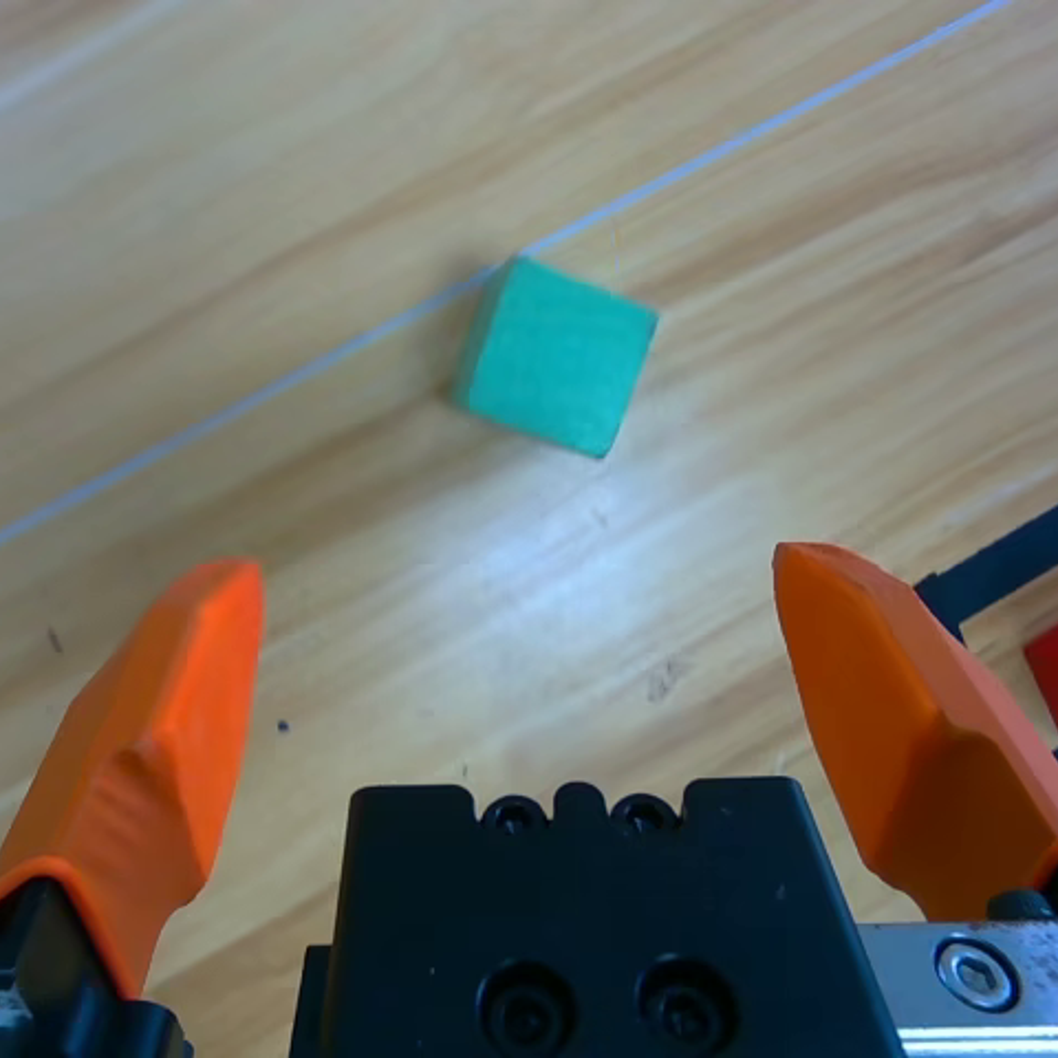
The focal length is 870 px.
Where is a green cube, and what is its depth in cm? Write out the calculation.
Pixel: (554, 347)
Endpoints: (526, 430), (580, 283)
Apparent size = √((580 − 526)² + (430 − 283)²) = 157 px
Actual size ≈ 3.9 cm
Distance from the camera = focal length × actual size ÷ apparent size = 870 × 3.9 ÷ 157 = 21.6 cm
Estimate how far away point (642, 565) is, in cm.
27.2
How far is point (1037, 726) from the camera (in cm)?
30.3
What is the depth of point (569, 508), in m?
0.27
